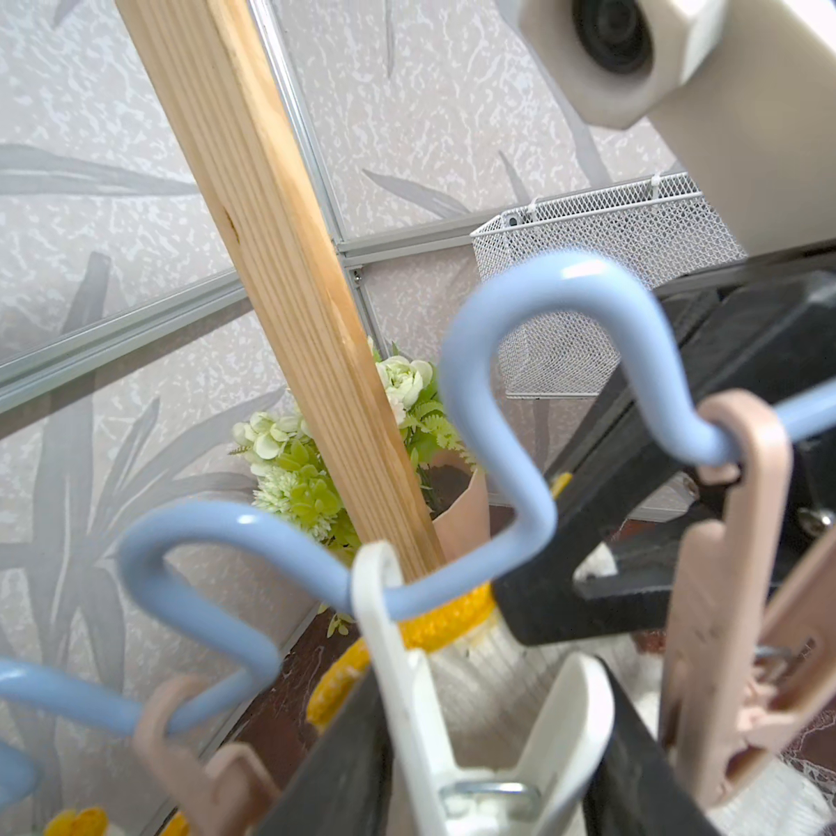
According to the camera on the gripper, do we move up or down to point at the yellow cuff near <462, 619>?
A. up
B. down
A.
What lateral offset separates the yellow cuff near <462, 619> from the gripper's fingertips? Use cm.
Left: 0.5cm
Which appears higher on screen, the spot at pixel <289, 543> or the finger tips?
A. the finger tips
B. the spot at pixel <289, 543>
B.
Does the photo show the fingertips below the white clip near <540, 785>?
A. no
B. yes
A.
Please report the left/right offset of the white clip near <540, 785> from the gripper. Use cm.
Right: 0.9cm
